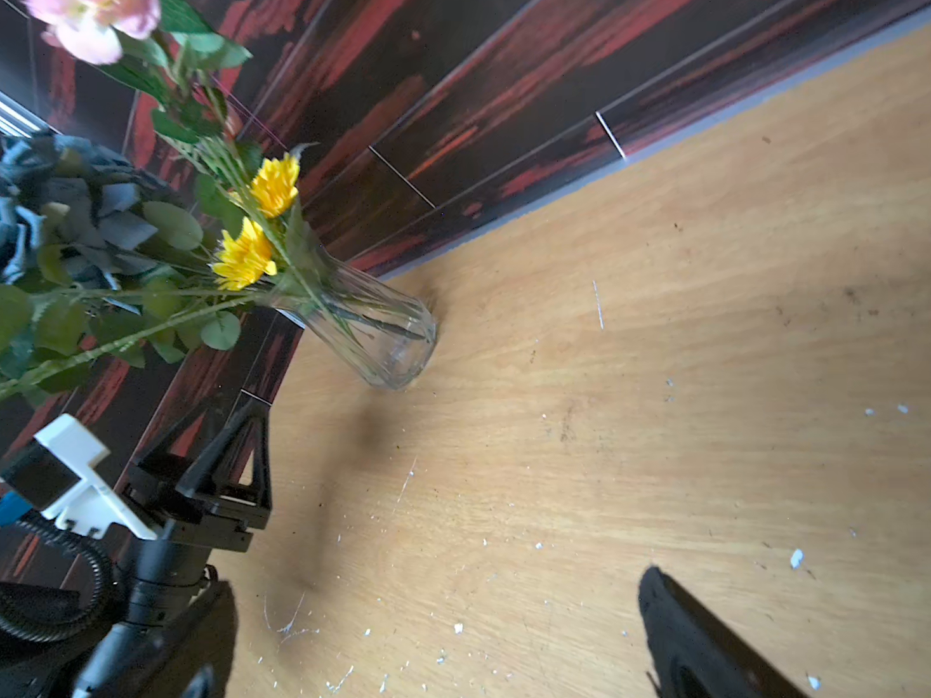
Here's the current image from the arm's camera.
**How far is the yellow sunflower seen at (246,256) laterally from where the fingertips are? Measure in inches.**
6.6 inches left.

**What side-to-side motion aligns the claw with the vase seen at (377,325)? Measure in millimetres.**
Approximately 58 millimetres left.

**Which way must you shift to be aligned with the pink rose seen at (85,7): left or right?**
Left for the pink rose seen at (85,7).

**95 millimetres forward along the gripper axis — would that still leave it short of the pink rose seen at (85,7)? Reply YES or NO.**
YES.

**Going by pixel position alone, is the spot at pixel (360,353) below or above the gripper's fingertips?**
In the camera image, the spot at pixel (360,353) is above the gripper's fingertips.

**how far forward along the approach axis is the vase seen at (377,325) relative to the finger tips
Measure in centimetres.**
Approximately 35.7 centimetres.

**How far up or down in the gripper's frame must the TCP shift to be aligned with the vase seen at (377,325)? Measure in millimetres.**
In the gripper's frame, the vertical correction needed to align with the vase seen at (377,325) is 86 millimetres down.

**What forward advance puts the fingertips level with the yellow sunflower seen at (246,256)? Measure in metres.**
The yellow sunflower seen at (246,256) is 0.317 metres ahead.

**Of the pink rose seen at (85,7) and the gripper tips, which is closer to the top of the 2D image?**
The pink rose seen at (85,7) is closer to the top edge than the gripper tips.

